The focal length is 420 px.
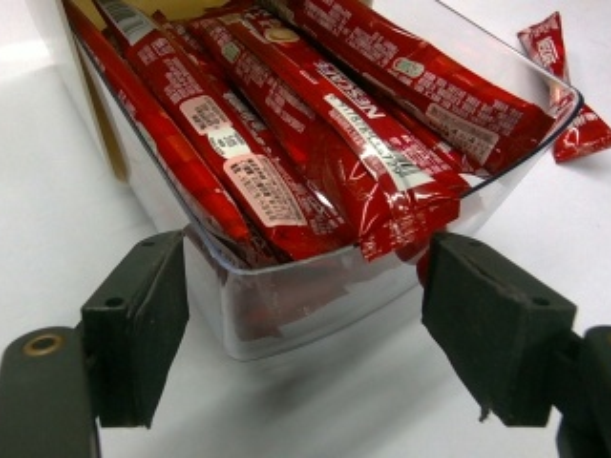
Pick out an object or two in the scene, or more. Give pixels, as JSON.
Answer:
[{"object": "clear tray", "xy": [308, 308]}]

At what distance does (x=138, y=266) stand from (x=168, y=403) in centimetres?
7.2

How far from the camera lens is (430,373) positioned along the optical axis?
5.79 inches

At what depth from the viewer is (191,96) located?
13.2cm

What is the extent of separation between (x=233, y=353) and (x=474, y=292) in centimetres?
8.2

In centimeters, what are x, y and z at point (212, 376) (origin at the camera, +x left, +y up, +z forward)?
(3.2, -5.0, 13.9)

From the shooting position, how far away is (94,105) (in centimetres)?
13.7

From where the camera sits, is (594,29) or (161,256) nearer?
(161,256)

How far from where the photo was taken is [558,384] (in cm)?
7.0

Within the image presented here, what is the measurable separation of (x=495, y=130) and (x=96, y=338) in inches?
5.02

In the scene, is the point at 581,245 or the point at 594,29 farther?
the point at 594,29

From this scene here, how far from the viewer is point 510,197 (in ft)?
0.681

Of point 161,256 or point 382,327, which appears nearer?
point 161,256

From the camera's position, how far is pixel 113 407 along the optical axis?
0.070 metres

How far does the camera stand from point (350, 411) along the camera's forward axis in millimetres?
136

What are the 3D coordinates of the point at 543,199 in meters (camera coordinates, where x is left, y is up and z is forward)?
(-0.114, 0.014, 0.208)

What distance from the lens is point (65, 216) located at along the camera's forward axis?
17.7 centimetres

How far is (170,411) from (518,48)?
0.324 meters
